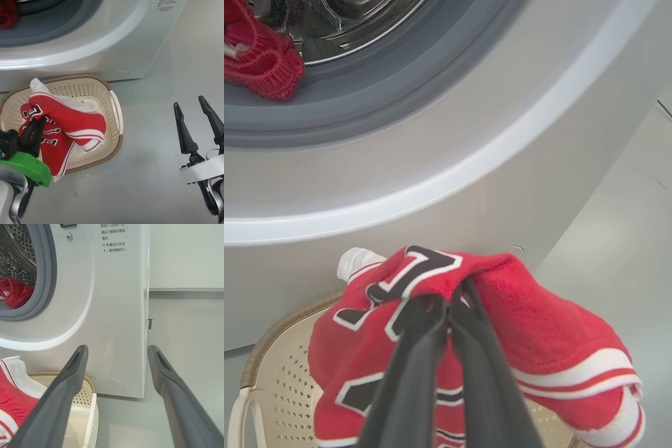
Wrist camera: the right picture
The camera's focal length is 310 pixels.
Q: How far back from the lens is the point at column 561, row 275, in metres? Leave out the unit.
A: 0.484
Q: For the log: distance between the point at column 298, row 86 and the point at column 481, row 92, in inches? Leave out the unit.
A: 4.3
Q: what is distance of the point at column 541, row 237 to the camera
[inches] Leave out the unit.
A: 14.2
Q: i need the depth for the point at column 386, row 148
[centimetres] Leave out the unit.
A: 20.1
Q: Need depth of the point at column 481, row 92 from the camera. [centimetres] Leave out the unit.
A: 19.1
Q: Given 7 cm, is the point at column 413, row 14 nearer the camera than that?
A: no
